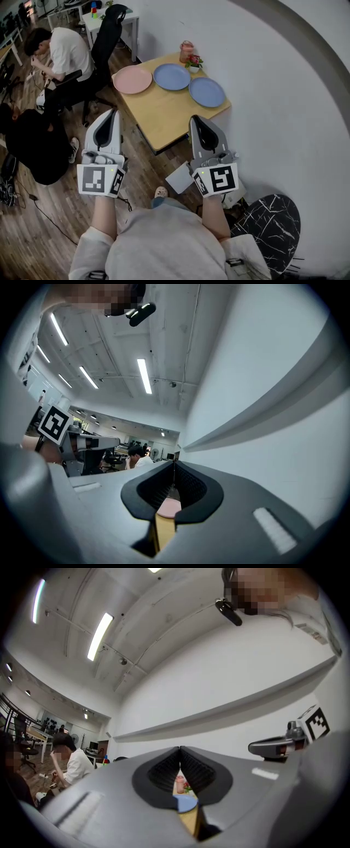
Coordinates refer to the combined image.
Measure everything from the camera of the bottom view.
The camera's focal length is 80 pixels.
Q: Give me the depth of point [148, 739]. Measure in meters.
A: 1.24 meters.
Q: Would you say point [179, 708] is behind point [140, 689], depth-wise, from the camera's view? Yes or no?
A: No.
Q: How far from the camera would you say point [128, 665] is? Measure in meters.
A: 2.03 meters.
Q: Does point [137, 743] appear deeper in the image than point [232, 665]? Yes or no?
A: Yes.
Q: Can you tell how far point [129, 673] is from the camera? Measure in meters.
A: 2.07 meters.
